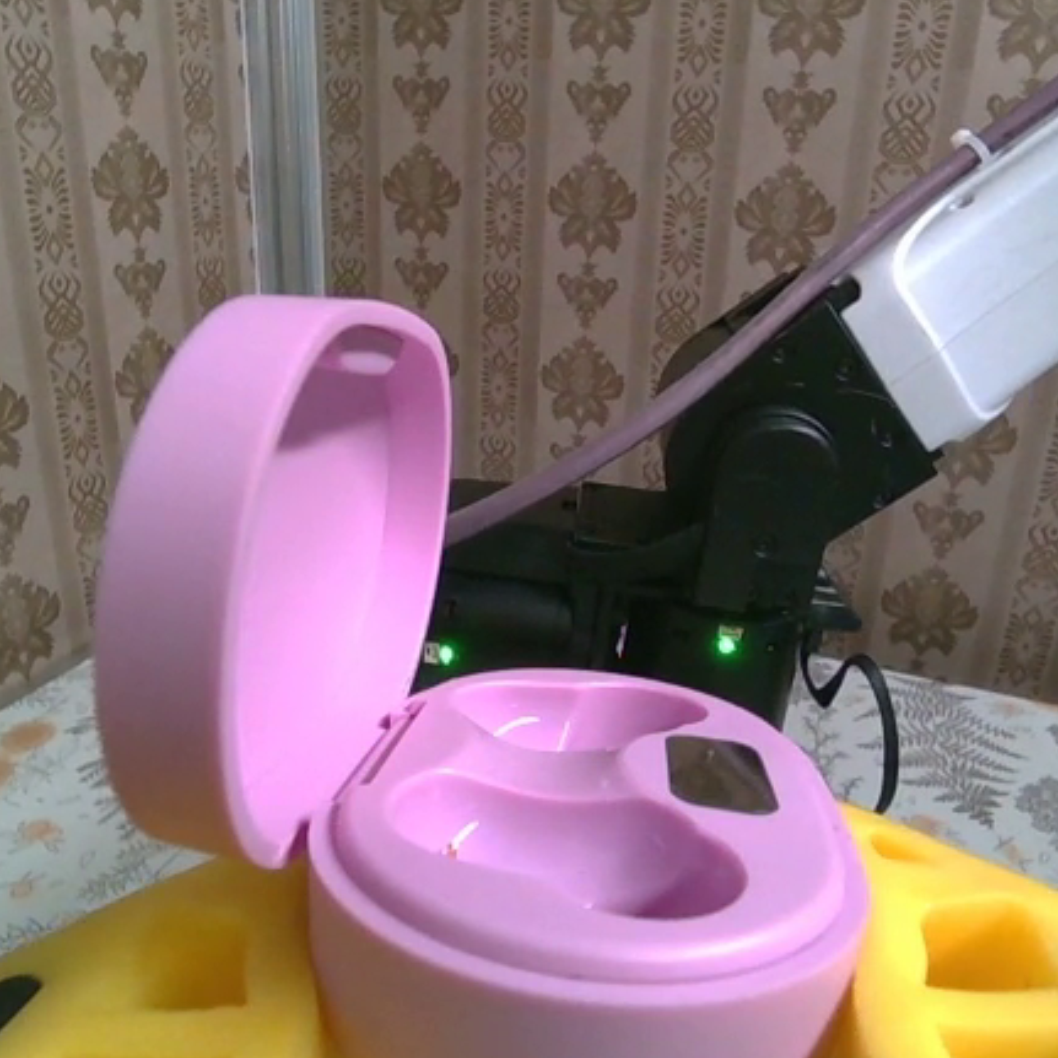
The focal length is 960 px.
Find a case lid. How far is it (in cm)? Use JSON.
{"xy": [303, 487], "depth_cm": 8.4}
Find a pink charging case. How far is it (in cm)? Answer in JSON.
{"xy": [587, 880], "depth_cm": 6.7}
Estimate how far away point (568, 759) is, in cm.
7.7
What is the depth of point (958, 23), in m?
0.586
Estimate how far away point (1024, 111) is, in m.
0.248
